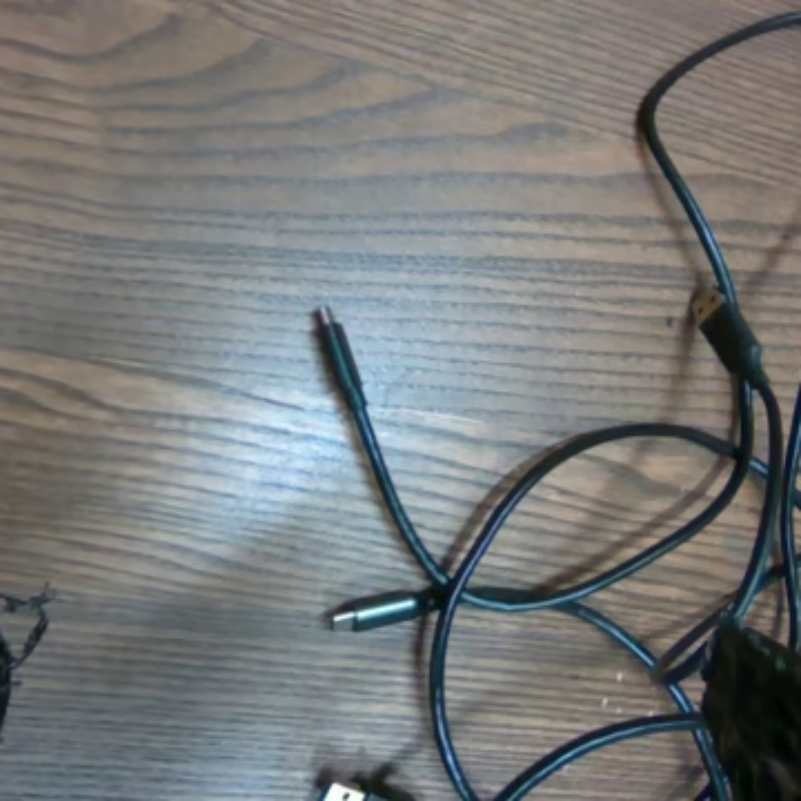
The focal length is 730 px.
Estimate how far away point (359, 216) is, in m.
0.253
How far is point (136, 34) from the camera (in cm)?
23.8
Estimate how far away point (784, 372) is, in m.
0.295
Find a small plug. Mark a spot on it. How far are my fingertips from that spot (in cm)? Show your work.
Where the fingertips would meet: pixel (360, 657), depth: about 9.5 cm
Small plug: pixel (717, 319), depth: about 28.1 cm
Forward = object depth - fingertip depth = 28.1 - 9.5 = 18.6 cm
Right of the fingertips: about 13.8 cm
Down from the fingertips: about -6.6 cm
Distance = sqrt(forward^2 + right^2 + down^2) = sqrt(18.6^2 + 13.8^2 + (-6.6)^2) = 24.1 cm
